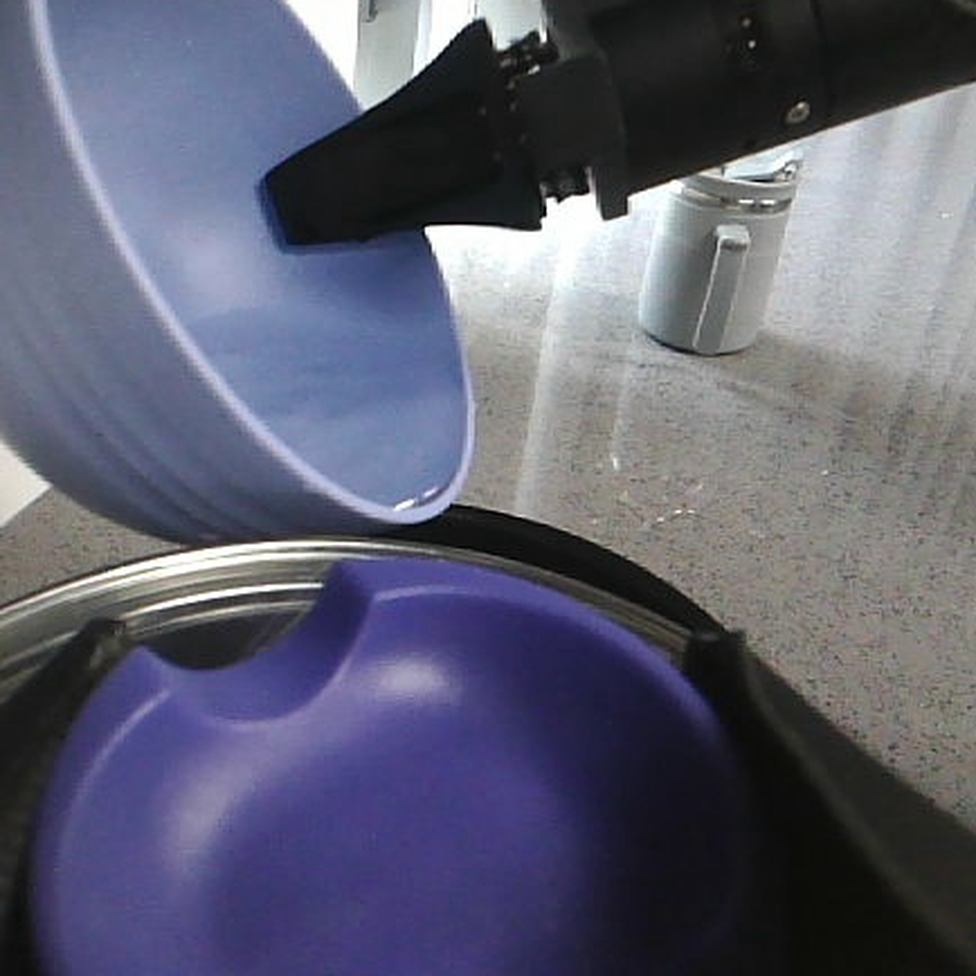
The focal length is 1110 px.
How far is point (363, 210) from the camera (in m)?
0.304
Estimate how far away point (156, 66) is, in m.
0.278
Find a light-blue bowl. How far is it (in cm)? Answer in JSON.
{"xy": [147, 279], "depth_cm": 18.0}
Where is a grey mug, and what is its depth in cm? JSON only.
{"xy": [718, 259], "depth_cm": 72.1}
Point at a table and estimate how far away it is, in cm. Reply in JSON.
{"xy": [864, 549], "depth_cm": 58.4}
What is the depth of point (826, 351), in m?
0.797
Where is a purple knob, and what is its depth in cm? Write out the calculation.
Position in the image: (394, 799)
Opposite edges: (52, 767), (738, 767)
Size in the image = 738 - 52 = 686 px
Real size ≈ 5.4 cm
Distance from the camera = focal length × real size / size in the image = 1110 × 5.4 / 686 = 8.7 cm
